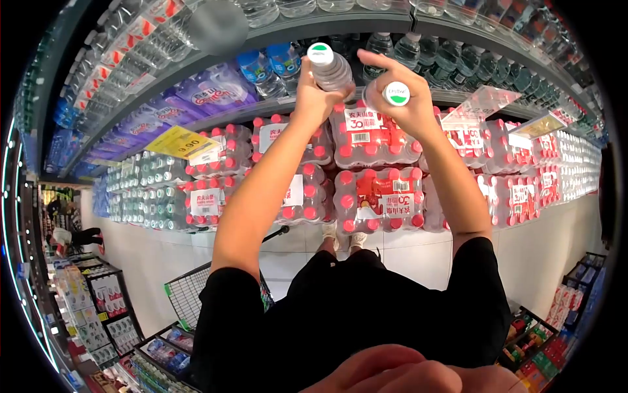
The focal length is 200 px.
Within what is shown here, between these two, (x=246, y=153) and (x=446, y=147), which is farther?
(x=246, y=153)

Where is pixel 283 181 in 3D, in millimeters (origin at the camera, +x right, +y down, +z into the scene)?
(-40, -21, 339)

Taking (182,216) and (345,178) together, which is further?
(182,216)

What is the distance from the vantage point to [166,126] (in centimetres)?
58.7

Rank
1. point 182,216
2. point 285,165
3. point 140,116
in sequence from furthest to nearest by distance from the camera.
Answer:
point 182,216, point 140,116, point 285,165

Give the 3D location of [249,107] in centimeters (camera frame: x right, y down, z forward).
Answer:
(-17.4, -26.0, 54.8)

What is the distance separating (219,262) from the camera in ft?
0.926

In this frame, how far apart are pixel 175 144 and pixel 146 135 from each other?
1.200 feet

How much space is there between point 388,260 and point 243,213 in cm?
151.9

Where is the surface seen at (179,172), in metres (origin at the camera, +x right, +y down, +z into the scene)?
(-0.488, -0.081, 0.651)

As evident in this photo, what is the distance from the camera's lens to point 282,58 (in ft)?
1.201

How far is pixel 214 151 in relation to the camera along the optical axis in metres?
0.595

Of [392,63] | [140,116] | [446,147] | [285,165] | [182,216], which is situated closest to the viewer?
[392,63]

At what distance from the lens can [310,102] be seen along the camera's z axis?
29.9 centimetres

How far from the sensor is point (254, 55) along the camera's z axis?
0.355m

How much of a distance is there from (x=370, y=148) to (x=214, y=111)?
480 millimetres

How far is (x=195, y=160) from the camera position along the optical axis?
629 millimetres

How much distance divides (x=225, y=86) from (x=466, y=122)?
677 mm

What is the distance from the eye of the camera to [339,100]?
305 millimetres

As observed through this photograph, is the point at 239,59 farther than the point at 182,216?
No

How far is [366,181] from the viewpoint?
1.573 feet

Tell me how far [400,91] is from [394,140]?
0.262m

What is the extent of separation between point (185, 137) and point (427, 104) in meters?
0.553
